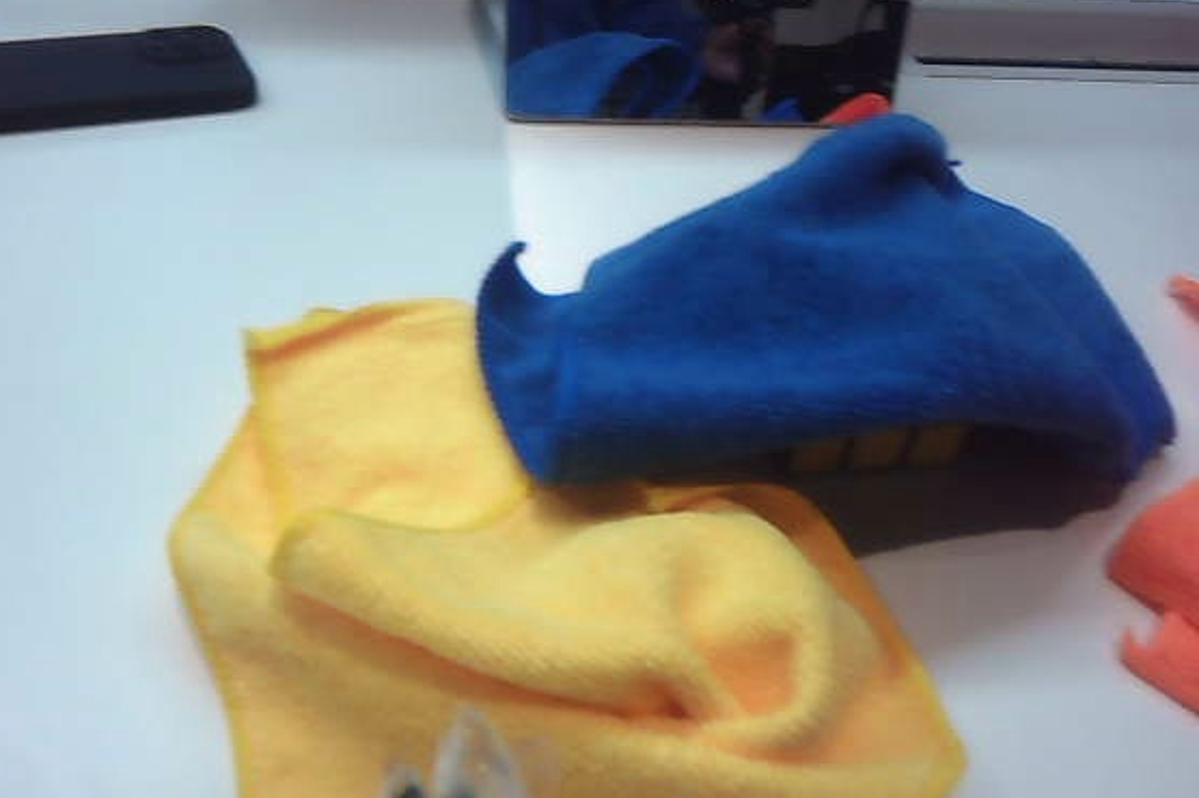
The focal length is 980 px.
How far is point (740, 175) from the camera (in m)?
0.451
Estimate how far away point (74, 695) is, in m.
0.226
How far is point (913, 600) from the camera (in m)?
0.264
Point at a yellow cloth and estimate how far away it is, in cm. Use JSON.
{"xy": [727, 699], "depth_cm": 18.3}
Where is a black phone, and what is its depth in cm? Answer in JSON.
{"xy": [180, 70], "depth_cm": 46.4}
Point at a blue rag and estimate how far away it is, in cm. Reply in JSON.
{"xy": [850, 296], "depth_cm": 25.2}
